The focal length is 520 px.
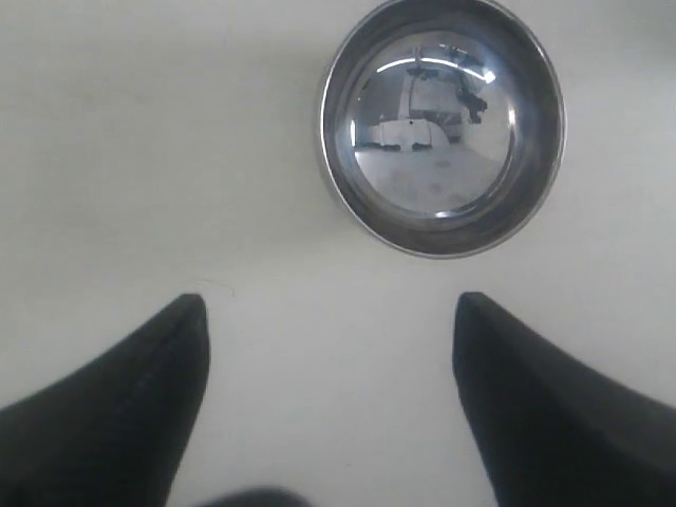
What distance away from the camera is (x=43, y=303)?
292 millimetres

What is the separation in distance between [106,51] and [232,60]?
0.070m

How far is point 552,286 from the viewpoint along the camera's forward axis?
0.367 m

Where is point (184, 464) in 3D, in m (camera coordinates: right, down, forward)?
(-0.090, 0.139, 0.311)

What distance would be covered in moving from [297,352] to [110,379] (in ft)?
0.815

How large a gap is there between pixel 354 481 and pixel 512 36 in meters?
0.282

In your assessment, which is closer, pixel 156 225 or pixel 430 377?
pixel 156 225

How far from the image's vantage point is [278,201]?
0.322m

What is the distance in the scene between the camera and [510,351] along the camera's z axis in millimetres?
98

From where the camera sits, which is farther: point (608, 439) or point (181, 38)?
point (181, 38)

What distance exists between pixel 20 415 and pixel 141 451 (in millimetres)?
21

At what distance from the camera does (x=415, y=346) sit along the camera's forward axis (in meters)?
0.344

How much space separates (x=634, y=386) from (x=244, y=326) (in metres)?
0.286

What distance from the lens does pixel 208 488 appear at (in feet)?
1.028

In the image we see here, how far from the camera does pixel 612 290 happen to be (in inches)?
14.88

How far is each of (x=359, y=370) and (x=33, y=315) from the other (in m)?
0.193

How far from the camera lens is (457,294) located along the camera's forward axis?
351 mm

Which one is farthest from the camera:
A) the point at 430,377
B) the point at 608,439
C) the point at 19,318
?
the point at 430,377

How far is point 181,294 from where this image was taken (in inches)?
12.16

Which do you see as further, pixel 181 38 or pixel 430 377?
pixel 430 377

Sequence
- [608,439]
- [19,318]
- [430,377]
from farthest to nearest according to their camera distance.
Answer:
[430,377] → [19,318] → [608,439]

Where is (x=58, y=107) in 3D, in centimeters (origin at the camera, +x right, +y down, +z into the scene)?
(-15.5, -6.9, 29.4)

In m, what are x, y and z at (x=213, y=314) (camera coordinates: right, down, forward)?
(-0.073, 0.051, 0.313)
